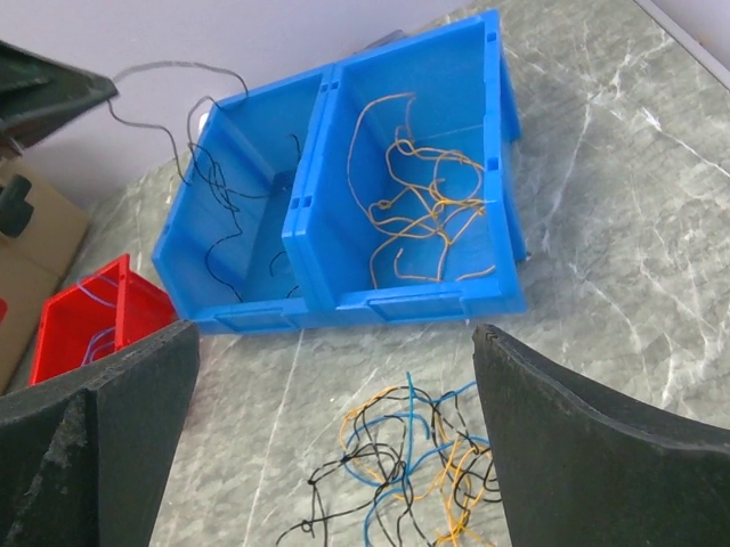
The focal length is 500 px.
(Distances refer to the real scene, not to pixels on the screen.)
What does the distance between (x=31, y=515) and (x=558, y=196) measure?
425mm

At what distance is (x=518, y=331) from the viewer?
37.9 cm

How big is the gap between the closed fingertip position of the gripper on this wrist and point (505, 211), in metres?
0.20

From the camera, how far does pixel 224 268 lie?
500 millimetres

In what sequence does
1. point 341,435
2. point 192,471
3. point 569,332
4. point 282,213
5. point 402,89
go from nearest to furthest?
1. point 569,332
2. point 341,435
3. point 192,471
4. point 402,89
5. point 282,213

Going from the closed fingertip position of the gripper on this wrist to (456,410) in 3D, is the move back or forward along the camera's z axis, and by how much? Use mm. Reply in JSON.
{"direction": "forward", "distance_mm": 219}

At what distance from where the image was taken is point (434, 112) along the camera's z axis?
47.9 centimetres

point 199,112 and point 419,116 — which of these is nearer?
point 419,116

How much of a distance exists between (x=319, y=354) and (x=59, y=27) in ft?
1.70

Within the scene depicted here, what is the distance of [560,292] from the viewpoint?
1.250 feet

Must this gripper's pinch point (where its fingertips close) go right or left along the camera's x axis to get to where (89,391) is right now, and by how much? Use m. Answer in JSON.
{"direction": "left", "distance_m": 0.040}

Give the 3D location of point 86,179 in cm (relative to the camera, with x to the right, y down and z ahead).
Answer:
(-43.5, -14.7, 75.5)

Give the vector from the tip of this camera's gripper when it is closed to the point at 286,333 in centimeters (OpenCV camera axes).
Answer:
(-6.5, 3.9, 32.3)

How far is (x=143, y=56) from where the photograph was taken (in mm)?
624

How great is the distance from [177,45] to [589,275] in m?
0.56

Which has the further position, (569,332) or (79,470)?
(569,332)

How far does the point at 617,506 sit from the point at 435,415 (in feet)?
1.02

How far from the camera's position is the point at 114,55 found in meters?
0.62

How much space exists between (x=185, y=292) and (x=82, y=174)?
1.440ft

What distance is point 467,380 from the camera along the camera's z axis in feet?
1.23

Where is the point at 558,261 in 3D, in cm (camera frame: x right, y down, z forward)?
(15.3, -1.0, 39.4)

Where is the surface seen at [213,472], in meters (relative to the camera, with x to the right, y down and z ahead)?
(-0.132, 0.174, 0.428)

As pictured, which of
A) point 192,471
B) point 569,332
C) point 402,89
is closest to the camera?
point 569,332

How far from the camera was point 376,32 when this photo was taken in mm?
637

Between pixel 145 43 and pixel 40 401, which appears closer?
pixel 40 401

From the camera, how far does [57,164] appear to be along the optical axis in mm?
730

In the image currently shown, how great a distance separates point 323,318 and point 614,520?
1.138ft
